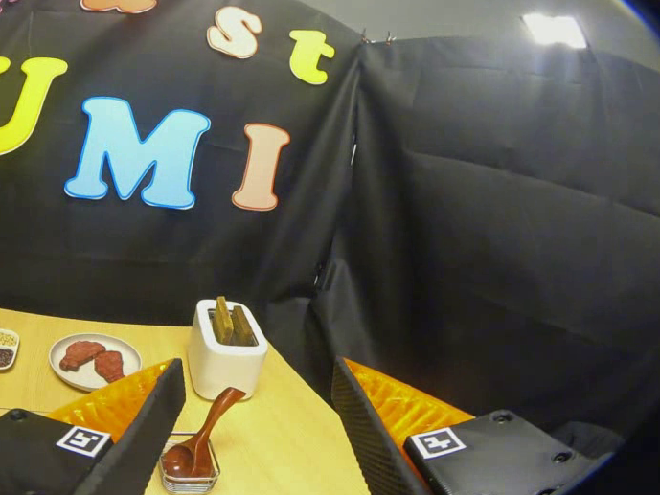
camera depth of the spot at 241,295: 0.970 m
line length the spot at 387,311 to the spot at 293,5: 1.342 m
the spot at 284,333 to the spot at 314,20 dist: 1.394 m
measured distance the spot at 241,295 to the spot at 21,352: 0.706 m
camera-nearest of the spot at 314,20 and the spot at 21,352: the spot at 21,352
